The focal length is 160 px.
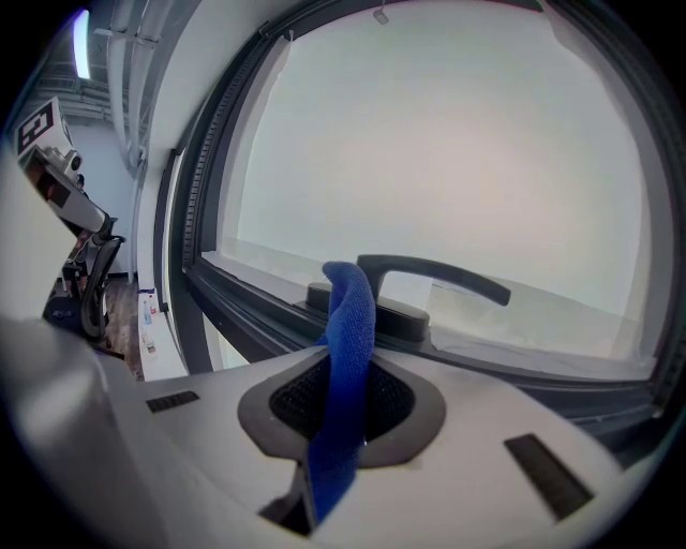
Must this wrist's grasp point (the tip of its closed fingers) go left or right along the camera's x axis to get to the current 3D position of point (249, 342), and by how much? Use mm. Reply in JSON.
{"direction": "left", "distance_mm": 99}

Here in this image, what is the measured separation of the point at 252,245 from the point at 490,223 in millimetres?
334

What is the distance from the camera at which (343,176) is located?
0.175 metres

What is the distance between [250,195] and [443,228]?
321mm

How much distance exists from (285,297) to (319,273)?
0.168 feet

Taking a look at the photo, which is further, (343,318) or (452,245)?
(452,245)

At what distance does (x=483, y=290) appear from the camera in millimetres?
94

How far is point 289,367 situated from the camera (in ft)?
0.238

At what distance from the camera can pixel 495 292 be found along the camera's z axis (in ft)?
0.295

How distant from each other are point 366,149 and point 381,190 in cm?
5.6

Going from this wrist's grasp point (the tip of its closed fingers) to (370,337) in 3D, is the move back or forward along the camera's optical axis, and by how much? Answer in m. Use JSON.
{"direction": "back", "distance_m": 0.022}

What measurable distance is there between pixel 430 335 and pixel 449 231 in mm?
94

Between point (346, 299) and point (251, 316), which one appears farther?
point (251, 316)

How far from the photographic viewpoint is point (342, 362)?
3.03 inches

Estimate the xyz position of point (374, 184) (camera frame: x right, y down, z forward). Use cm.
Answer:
(2.9, -8.9, 15.9)

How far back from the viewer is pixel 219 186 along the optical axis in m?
0.294

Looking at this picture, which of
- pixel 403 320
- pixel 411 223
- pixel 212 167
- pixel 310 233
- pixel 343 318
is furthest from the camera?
pixel 212 167

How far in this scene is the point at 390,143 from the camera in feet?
0.478

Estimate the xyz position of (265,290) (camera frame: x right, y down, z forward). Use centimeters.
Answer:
(-9.8, 2.5, 18.3)

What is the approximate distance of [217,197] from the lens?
0.979 feet

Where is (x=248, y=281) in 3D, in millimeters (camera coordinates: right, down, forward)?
(-134, 17, 201)

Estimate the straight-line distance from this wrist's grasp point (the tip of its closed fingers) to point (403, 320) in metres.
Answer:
0.054

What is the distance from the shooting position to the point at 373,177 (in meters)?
0.159

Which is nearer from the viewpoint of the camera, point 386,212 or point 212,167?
point 386,212

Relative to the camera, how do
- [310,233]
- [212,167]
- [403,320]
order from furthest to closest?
[212,167] → [310,233] → [403,320]

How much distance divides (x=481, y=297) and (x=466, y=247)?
0.048 meters

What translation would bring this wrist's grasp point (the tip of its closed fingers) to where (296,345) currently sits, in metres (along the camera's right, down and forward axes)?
(-0.035, 0.012, 0.019)
